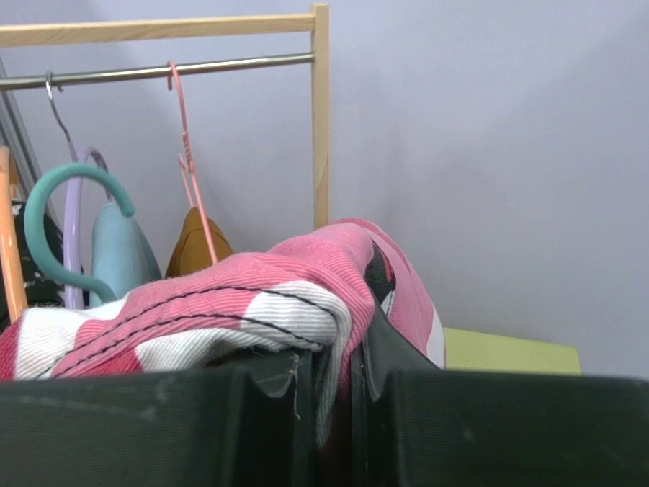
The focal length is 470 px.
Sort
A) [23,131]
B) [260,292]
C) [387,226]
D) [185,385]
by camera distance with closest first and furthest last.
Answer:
[185,385] → [260,292] → [387,226] → [23,131]

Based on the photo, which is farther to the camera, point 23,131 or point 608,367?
point 23,131

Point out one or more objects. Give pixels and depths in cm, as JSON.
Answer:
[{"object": "clothes rack", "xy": [320, 114], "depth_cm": 47.9}]

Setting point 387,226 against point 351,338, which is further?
point 387,226

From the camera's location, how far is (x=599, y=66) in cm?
50.2

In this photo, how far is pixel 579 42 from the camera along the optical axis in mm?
497

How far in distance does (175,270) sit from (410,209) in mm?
328

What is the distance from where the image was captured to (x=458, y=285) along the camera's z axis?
70.3 centimetres

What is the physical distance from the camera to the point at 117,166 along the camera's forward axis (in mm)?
749

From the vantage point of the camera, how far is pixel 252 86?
24.74 inches

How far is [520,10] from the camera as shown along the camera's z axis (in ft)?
1.637

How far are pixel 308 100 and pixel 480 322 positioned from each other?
0.428 m

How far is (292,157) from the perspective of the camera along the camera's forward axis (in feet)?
2.193

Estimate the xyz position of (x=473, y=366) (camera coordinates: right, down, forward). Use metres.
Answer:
(0.192, 0.158, 0.590)

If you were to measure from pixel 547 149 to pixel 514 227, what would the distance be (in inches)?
4.52

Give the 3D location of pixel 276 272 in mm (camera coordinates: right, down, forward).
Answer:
(-9, 6, 94)

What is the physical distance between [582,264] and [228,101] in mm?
539

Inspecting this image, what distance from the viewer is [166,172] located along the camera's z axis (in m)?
0.730
